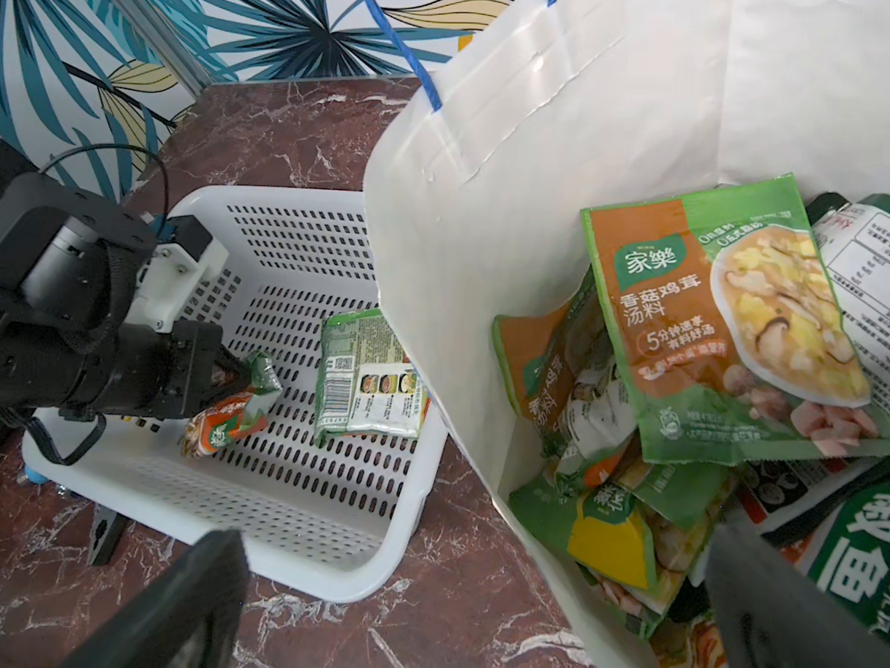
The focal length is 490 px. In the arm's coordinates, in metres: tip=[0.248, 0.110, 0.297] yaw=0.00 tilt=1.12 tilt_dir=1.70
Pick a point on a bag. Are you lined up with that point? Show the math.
Bag: at (847, 31)
Going straight down, the gripper lands at: (591, 631)
Offset right in the image: about 0.170 m
Offset up in the image: about 0.220 m
Image right, in the arm's axes = (cos(yaw), sin(yaw)) = (cos(0.00), sin(0.00)) = (1.000, 0.000)
Image up, in the arm's axes = (-sin(yaw), cos(yaw)) = (0.000, 1.000)
Move = offset right * image right + offset up * image up = 0.170 * (1.000, 0.000) + 0.220 * (0.000, 1.000) = (0.170, 0.220) m
Target = tip + move = (0.248, 0.110) + (0.170, 0.220) = (0.418, 0.330) m
Length of the move = sqrt(0.170^2 + 0.220^2) = 0.278 m
Lined up (within 0.02 m)? 0.278 >= 0.02, so no
